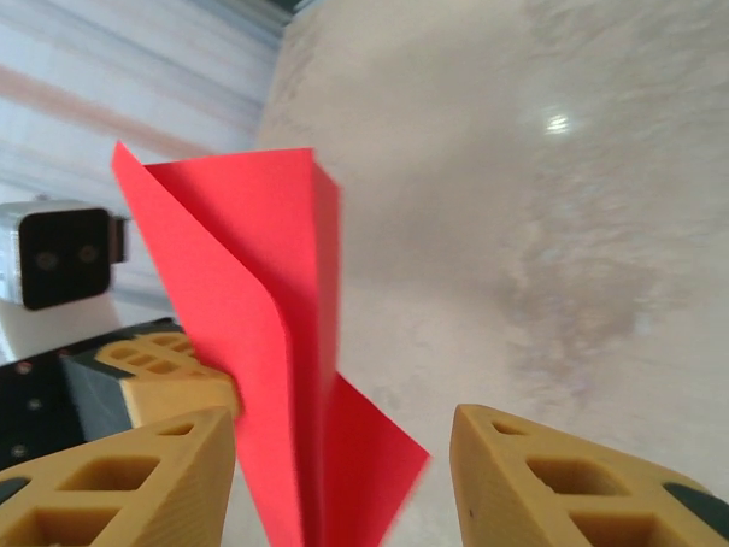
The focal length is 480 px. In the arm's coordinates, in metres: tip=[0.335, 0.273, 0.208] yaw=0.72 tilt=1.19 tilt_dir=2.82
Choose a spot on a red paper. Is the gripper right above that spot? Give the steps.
Red paper: at (240, 228)
Where the gripper would land: (701, 464)
Gap right in the picture: about -0.058 m
Gap up in the picture: about 0.071 m
Picture right, in the arm's axes = (cos(yaw), sin(yaw)) = (cos(0.72), sin(0.72)) = (0.752, 0.659)
Picture up, in the arm's axes = (-sin(yaw), cos(yaw)) = (-0.659, 0.752)
Move = gap right * picture right + gap up * picture up = -0.058 * (0.752, 0.659) + 0.071 * (-0.659, 0.752) = (-0.090, 0.015) m
Target = tip + move = (0.335, 0.273) + (-0.090, 0.015) = (0.245, 0.288) m
Distance to move = sqrt((-0.090)^2 + 0.015^2) = 0.091 m
Lined up (within 0.02 m)? 0.091 >= 0.02, so no
